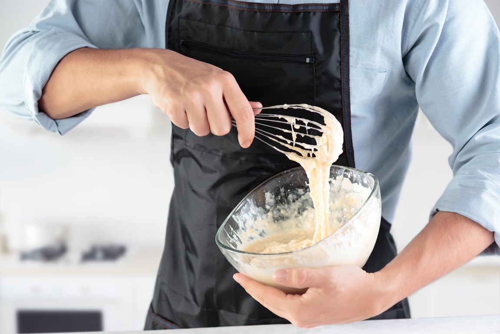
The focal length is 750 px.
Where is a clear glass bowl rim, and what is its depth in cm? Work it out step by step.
Location: (308, 247)
Edges: (215, 238), (377, 182)
Size in the image = √((377 − 215)² + (238 − 182)²) = 171 px
Real size ≈ 19.2 cm
Distance from the camera = focal length × real size ÷ size in the image = 750 × 19.2 ÷ 171 = 84.2 cm
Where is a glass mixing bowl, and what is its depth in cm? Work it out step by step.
Location: (298, 213)
Edges: (217, 243), (380, 204)
Size in the image = √((380 − 217)² + (243 − 204)²) = 168 px
Real size ≈ 21.3 cm
Distance from the camera = focal length × real size ÷ size in the image = 750 × 21.3 ÷ 168 = 95.1 cm
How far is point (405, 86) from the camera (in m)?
1.008
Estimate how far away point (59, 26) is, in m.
1.025
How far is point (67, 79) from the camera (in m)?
0.982
